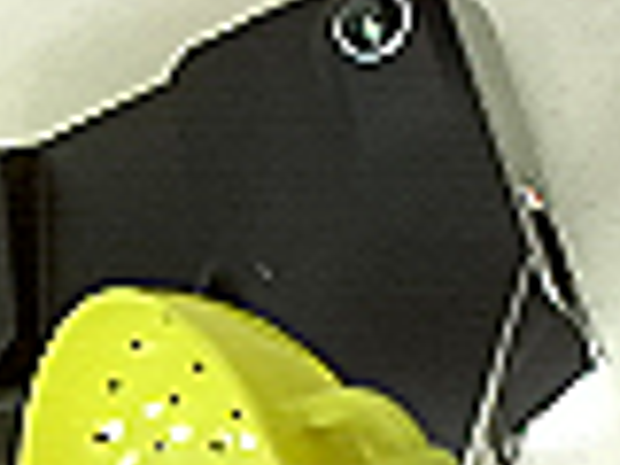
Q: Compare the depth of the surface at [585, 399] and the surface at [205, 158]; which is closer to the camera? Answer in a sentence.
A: It's the surface at [205, 158].
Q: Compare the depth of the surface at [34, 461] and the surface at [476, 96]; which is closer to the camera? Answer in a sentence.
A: It's the surface at [34, 461].
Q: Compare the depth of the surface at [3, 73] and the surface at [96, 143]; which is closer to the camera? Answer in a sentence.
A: It's the surface at [96, 143].
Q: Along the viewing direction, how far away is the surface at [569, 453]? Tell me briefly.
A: 0.688 metres, roughly.
